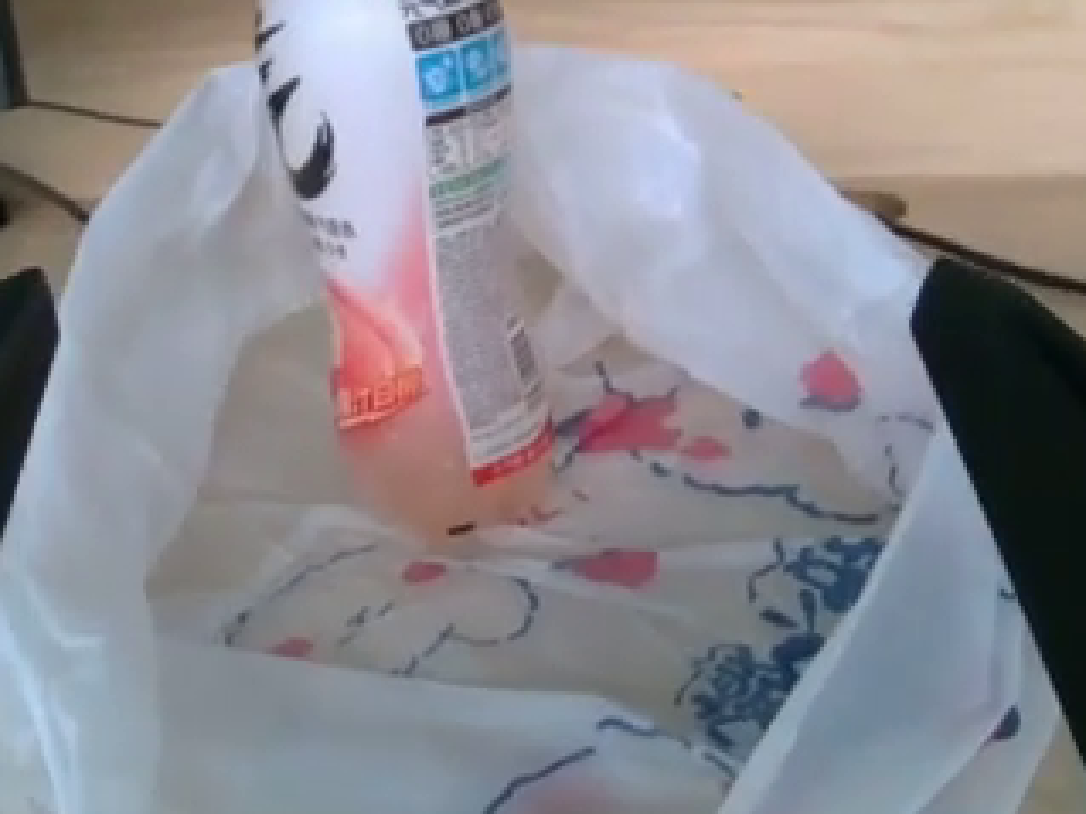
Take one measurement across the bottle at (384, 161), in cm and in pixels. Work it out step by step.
Real span ~ 5.7 cm
Endpoints: (290, 178), (511, 139)
Apparent span = sqrt((511 - 290)**2 + (178 - 139)**2) = 224 px
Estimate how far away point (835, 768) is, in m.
0.212
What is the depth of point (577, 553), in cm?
31.6
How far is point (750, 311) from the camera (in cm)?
35.2
